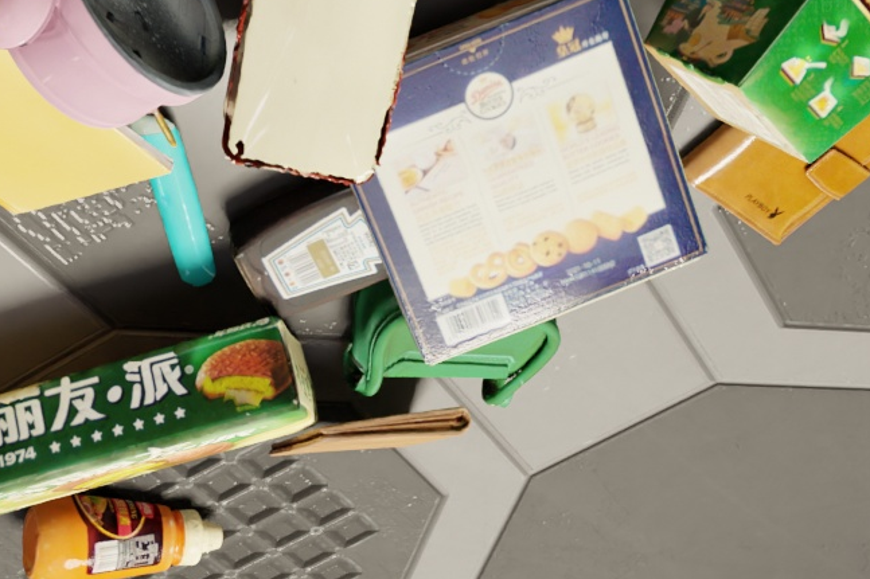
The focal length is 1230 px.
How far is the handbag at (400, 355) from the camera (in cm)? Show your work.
Edges: (352, 314), (559, 347)
Actual size across the line of sight ≈ 14.0 cm
Apparent size = √((559 − 352)² + (347 − 314)²) = 210 px
Depth = focal length × actual size / apparent size = 1230 × 14.0 / 210 = 82.0 cm
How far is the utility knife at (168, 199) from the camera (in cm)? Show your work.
Edges: (150, 114), (205, 284)
Actual size across the line of sight ≈ 11.0 cm
Apparent size = √((205 − 150)² + (284 − 114)²) = 179 px
Depth = focal length × actual size / apparent size = 1230 × 11.0 / 179 = 75.6 cm
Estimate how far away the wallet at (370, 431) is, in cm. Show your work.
Edges: (272, 448), (470, 422)
Actual size across the line of sight ≈ 14.0 cm
Apparent size = √((470 − 272)² + (448 − 422)²) = 200 px
Depth = focal length × actual size / apparent size = 1230 × 14.0 / 200 = 86.1 cm
